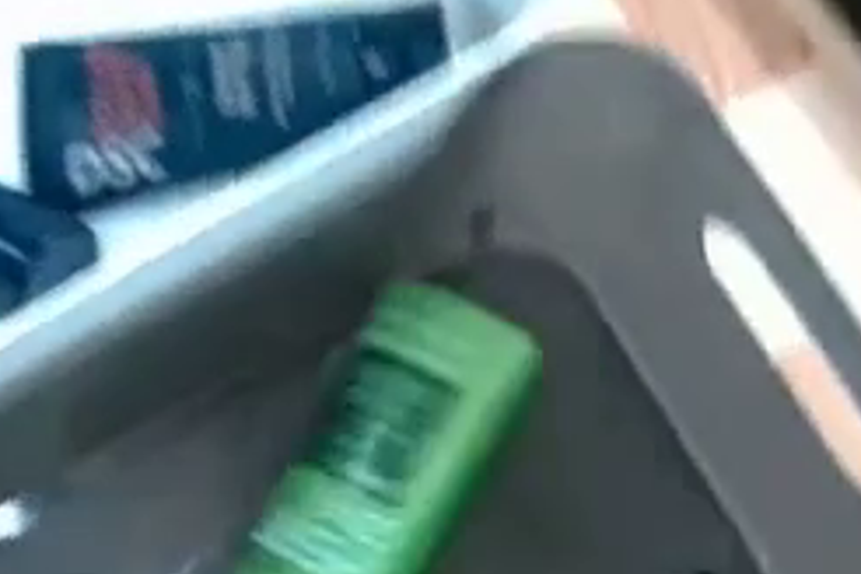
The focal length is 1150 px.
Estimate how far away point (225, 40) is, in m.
0.258
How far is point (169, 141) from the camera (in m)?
0.261
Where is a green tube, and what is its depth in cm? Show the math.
Location: (372, 502)
Opposite edges: (286, 473), (432, 556)
Apparent size = √((432 − 286)² + (556 − 473)²) = 168 px
Actual size ≈ 3.5 cm
Distance from the camera = focal length × actual size / apparent size = 1150 × 3.5 / 168 = 24.0 cm
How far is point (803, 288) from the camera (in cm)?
19.2
